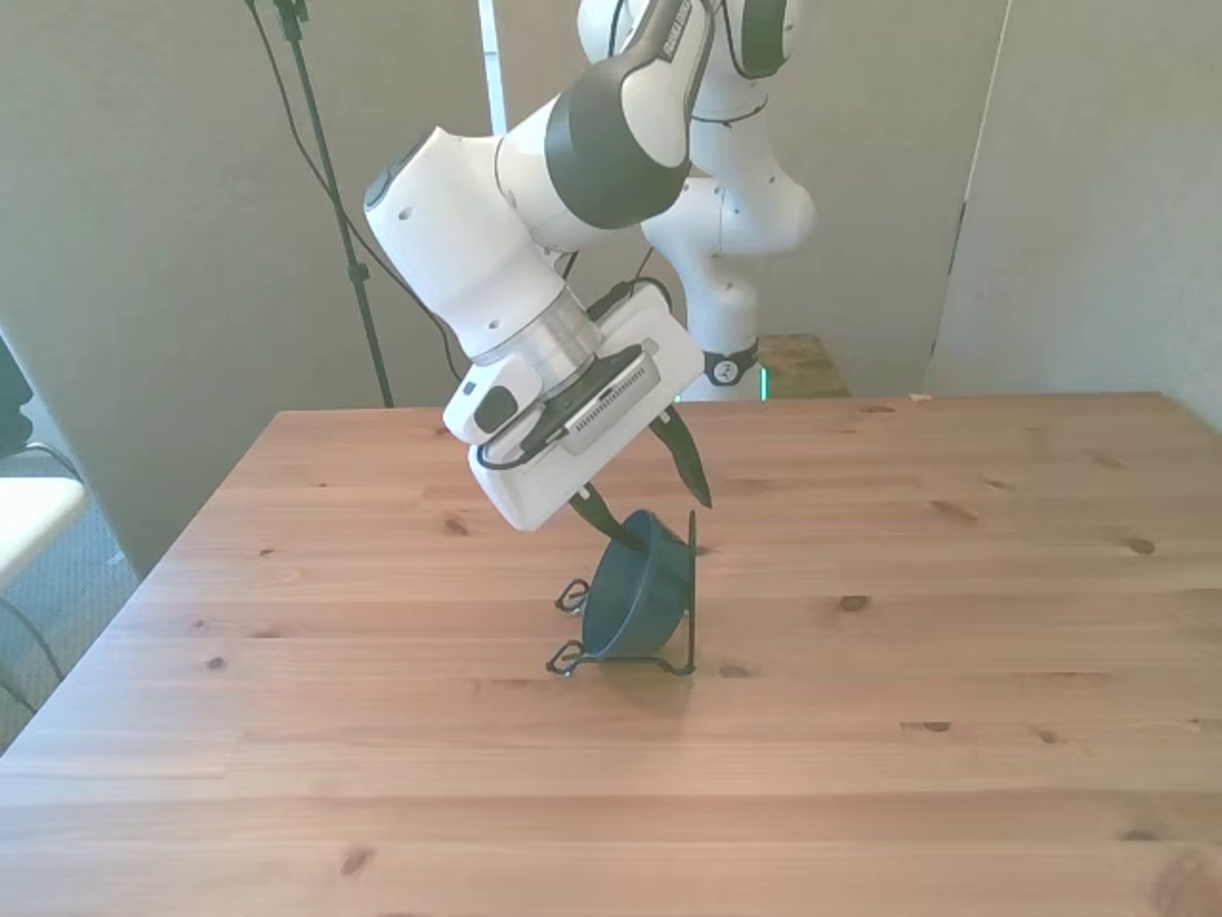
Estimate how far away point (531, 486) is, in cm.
54.7
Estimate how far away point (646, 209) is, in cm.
48.5
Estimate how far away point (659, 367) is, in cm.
57.2
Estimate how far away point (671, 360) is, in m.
0.57
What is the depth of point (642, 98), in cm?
46.2
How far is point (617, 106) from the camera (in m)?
0.45
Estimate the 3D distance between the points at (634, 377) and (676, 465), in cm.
9.2
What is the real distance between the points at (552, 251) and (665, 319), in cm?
9.8
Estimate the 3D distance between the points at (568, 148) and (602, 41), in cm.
23.0
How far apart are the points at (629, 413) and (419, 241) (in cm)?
19.5
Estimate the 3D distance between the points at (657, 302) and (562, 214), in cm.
11.2
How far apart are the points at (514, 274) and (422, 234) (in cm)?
6.2
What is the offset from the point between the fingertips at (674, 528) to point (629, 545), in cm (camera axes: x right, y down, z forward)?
-3.9, 1.1, -2.8
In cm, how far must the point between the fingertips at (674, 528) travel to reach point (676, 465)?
5.3
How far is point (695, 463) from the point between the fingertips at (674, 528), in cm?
5.9
